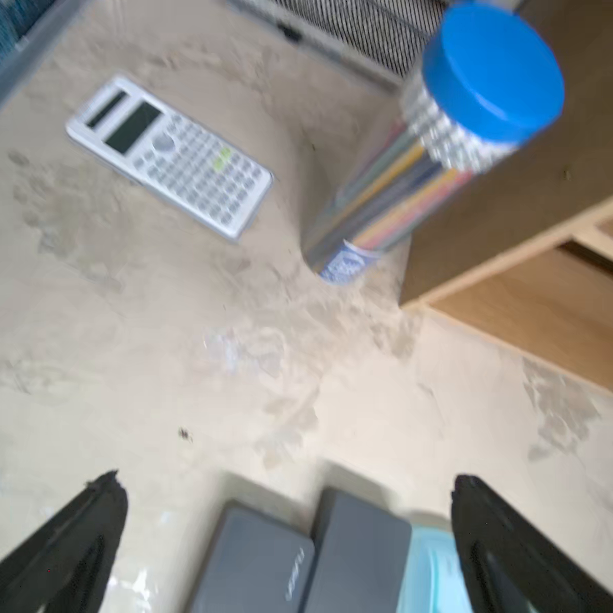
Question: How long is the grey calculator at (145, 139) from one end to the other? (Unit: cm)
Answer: Approximately 17.3 centimeters

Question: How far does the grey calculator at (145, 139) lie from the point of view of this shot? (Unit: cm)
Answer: Approximately 31.0 centimeters

